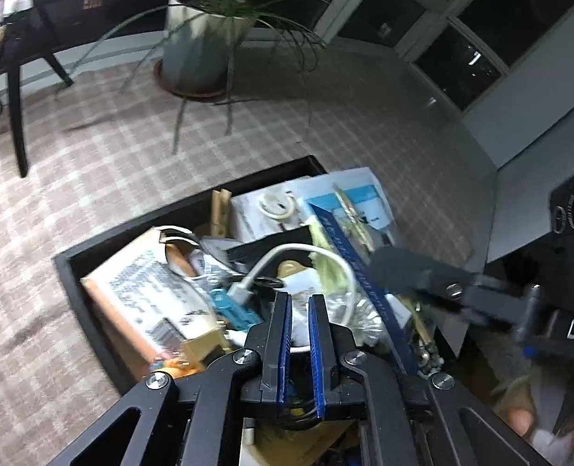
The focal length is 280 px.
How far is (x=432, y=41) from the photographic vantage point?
3.665 ft

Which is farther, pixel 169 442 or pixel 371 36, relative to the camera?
pixel 371 36

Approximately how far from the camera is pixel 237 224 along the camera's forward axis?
12.16 inches

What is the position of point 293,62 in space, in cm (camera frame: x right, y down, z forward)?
(1.3, -42.0, 61.2)

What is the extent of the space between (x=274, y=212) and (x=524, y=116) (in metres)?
1.503

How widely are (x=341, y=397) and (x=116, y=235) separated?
0.236m

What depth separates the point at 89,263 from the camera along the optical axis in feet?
0.702

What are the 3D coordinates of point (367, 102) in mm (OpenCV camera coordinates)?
(213, -348, 683)

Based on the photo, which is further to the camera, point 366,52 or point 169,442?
point 366,52

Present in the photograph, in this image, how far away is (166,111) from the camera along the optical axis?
1.232ft

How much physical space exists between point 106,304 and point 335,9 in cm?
92.2

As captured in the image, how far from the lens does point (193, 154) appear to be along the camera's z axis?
0.365 m

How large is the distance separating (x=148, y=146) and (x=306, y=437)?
377 mm

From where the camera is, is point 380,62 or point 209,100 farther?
point 380,62

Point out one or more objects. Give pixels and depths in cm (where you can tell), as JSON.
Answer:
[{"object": "heaped black container", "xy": [67, 267], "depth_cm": 19.4}, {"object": "white cable", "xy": [330, 257]}, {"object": "plug", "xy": [241, 290], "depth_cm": 21.2}]

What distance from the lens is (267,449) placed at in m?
0.165

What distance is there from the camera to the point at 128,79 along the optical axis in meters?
0.368

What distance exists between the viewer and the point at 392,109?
2.450ft
